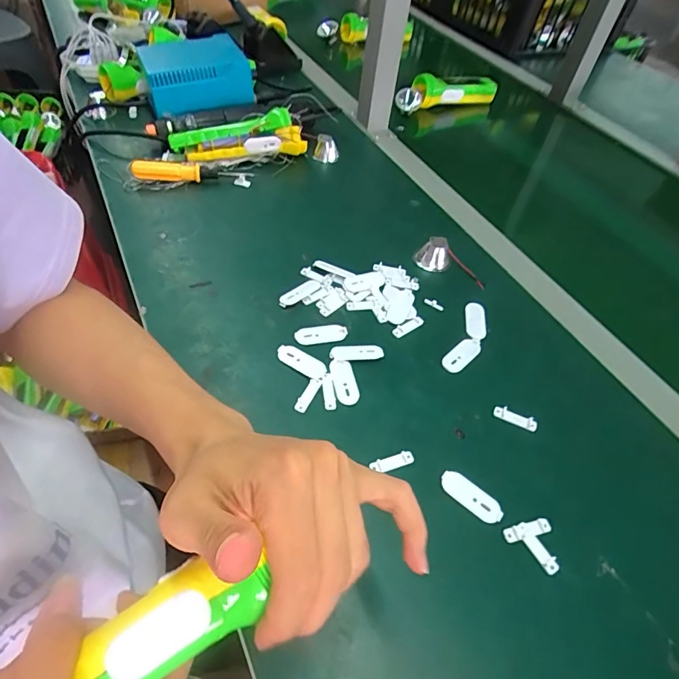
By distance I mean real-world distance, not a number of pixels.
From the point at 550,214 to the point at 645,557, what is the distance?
2.917 ft

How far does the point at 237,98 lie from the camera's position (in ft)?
2.095

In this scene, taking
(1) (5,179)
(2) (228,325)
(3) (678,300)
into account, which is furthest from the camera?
(3) (678,300)

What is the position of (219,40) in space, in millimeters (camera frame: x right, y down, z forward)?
(-181, -452, 674)

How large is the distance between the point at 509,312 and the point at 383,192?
276 mm

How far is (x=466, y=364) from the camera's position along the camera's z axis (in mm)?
435

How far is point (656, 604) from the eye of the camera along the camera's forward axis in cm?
31.0

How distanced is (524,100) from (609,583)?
51.66 inches

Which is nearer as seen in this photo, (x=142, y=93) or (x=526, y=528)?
(x=526, y=528)

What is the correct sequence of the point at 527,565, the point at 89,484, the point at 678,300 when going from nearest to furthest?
1. the point at 527,565
2. the point at 89,484
3. the point at 678,300

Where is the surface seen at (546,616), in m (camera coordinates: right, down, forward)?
(0.141, 0.189, 0.303)

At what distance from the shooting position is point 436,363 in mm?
430

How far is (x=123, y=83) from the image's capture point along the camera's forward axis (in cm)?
69.7

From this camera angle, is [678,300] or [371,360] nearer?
[371,360]

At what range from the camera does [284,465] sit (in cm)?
18.3

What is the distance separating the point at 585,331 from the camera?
1.588ft

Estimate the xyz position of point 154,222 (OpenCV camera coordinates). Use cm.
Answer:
(-22.7, -14.3, 54.4)

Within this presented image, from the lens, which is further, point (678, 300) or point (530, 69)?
point (530, 69)

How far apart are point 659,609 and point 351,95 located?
0.855 metres

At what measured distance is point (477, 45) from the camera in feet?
3.836

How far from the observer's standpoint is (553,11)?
1.086 metres

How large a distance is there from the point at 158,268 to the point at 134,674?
0.385 metres

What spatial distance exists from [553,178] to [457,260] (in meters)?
0.574
